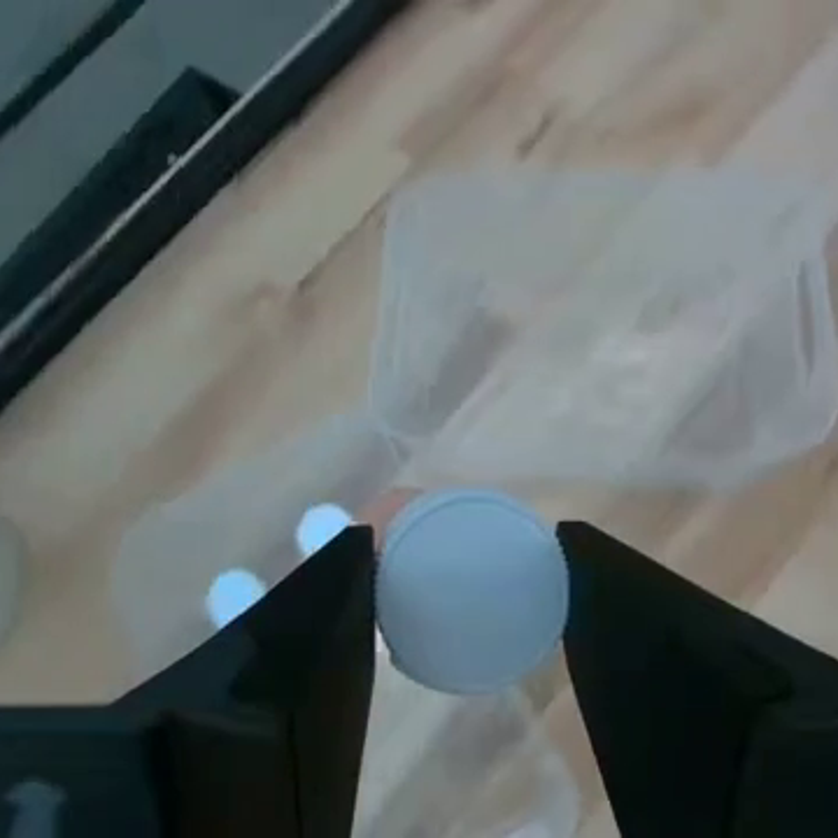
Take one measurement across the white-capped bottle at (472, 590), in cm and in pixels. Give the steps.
True size: about 2.7 cm
Opposite edges: (472, 489), (472, 694)
Size in pixels = 694 - 489 = 205 px
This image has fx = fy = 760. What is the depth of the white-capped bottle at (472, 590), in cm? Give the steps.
Distance = focal length * true size / size in pixels = 760 * 2.7 / 205 = 10.0 cm
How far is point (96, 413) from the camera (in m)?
0.446
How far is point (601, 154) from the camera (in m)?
0.447
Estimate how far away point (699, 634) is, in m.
0.069
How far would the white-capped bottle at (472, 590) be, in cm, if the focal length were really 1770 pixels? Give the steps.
Distance = focal length * true size / size in pixels = 1770 * 2.7 / 205 = 23.3 cm
